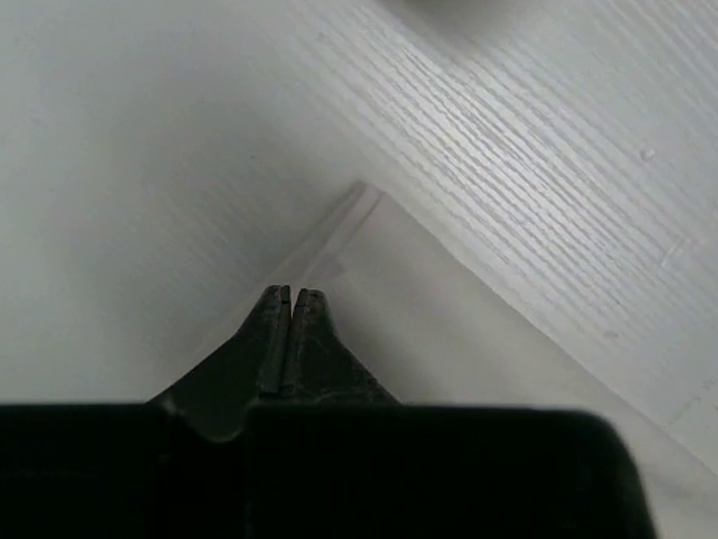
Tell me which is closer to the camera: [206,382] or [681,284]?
[206,382]

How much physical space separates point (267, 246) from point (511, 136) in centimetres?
8.9

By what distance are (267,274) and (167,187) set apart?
0.05 m

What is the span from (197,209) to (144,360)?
0.192 ft

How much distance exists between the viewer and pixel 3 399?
223 millimetres

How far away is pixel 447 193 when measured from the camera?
0.20 m

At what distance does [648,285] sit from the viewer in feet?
0.68

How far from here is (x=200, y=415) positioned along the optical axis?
0.07 metres

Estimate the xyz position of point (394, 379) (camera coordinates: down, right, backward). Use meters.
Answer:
(0.038, 0.012, -0.215)

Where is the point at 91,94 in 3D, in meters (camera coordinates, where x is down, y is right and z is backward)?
(-0.061, -0.093, -0.202)

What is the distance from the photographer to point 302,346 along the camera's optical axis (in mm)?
104

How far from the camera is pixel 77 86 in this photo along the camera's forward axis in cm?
20.2

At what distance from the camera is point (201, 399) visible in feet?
0.27

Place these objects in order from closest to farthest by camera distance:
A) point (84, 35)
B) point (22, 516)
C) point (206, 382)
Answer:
point (22, 516), point (206, 382), point (84, 35)

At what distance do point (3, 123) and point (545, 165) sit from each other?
0.615ft

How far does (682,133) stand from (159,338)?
0.620 ft

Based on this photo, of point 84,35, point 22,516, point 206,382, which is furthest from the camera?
point 84,35

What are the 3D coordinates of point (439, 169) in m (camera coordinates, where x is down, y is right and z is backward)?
(-0.033, 0.027, -0.203)

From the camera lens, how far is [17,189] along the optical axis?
0.684 feet

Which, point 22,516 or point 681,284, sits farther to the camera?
point 681,284

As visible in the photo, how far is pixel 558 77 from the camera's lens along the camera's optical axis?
19.8 centimetres

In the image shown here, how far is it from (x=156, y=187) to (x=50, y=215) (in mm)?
41

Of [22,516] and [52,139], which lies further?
[52,139]
